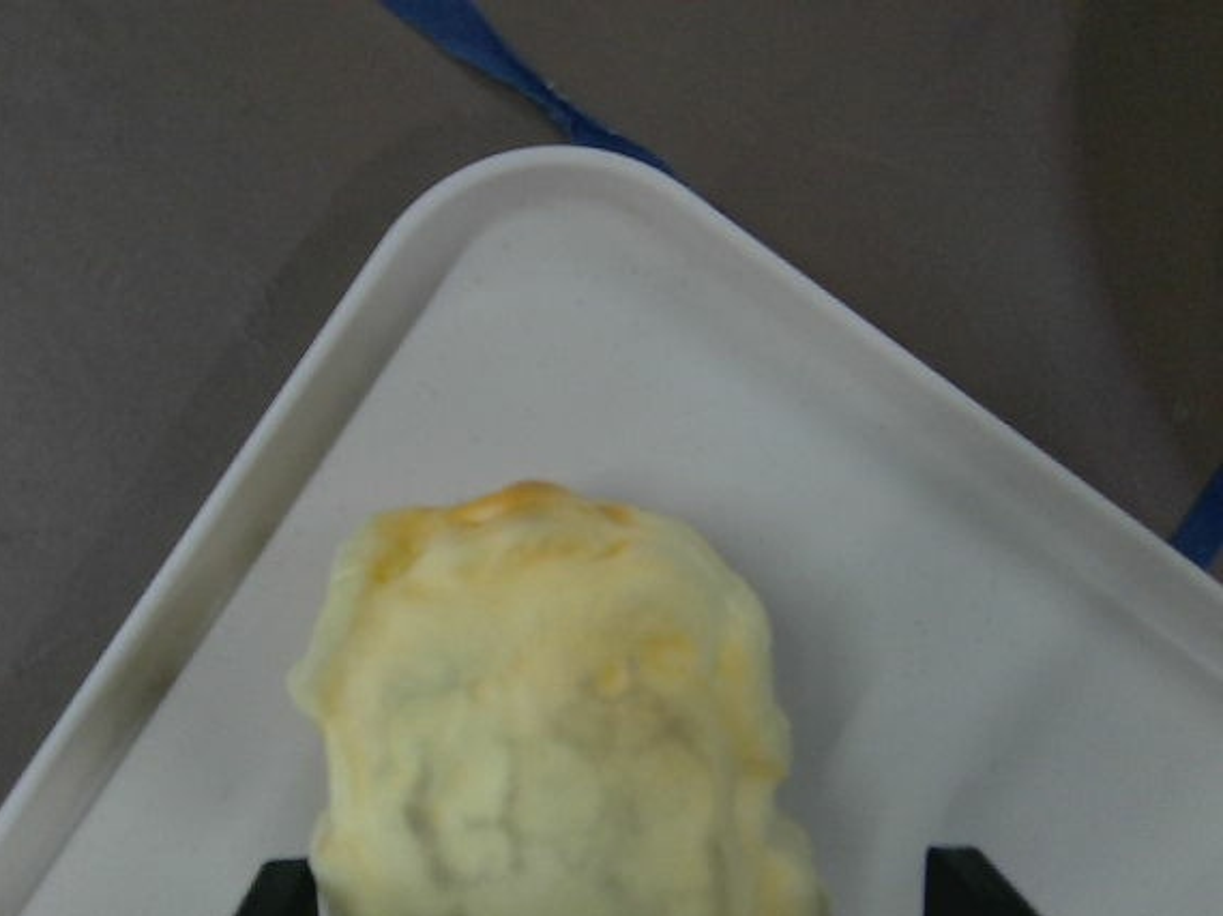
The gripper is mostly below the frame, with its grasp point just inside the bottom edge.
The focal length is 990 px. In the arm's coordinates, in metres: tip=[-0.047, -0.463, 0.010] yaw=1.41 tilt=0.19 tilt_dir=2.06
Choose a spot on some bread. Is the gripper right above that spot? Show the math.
Bread: at (552, 846)
Spot straight below the gripper: (616, 880)
Offset right in the picture ≈ -0.015 m
Offset up in the picture ≈ 0.016 m
Picture right, in the arm's axes = (cos(yaw), sin(yaw)) = (cos(1.41), sin(1.41)) = (0.160, 0.987)
Picture up, in the arm's axes = (-sin(yaw), cos(yaw)) = (-0.987, 0.160)
Move = offset right × picture right + offset up × picture up = -0.015 × (0.160, 0.987) + 0.016 × (-0.987, 0.160) = (-0.018, -0.012) m
New position = tip + move = (-0.047, -0.463) + (-0.018, -0.012) = (-0.065, -0.475) m
Distance to move = √((-0.018)² + (-0.012)²) = 0.022 m
Lined up (within 0.02 m)? 0.022 ≥ 0.02, so no
